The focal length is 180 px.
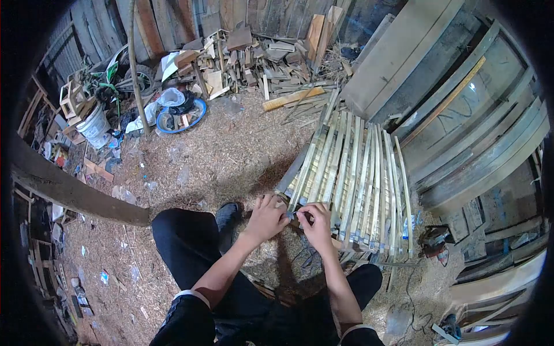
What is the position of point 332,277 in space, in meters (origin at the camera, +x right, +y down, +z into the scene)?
(0.120, 0.249, 0.382)

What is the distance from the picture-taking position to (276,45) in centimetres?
119.7

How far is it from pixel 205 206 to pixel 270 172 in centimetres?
39.3

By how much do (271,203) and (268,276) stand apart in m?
0.487

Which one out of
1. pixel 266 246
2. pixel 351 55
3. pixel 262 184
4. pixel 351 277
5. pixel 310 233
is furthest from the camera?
pixel 351 55

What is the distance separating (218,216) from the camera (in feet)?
2.584

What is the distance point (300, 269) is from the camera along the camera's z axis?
2.501 feet

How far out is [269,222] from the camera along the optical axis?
42.7 cm

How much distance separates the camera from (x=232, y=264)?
35.0 cm

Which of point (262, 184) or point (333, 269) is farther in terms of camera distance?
point (262, 184)

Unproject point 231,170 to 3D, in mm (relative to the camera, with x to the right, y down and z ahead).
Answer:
(-288, -40, 953)

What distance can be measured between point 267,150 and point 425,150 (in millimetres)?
995

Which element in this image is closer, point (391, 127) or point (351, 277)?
point (351, 277)

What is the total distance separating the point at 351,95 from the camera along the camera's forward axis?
1161 mm

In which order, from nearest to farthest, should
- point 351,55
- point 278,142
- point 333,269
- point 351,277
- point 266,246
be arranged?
point 333,269
point 351,277
point 266,246
point 278,142
point 351,55

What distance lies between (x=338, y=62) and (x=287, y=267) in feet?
5.178

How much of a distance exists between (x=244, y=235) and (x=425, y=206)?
3.844 feet

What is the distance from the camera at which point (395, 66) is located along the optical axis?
79.9 centimetres

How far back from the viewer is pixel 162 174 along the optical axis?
90.7cm

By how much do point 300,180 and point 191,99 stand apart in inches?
42.58

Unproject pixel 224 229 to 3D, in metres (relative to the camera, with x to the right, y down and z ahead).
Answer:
(-0.257, 0.227, 0.727)

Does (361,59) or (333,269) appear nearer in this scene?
(333,269)

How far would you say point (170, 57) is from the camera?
3.379 ft
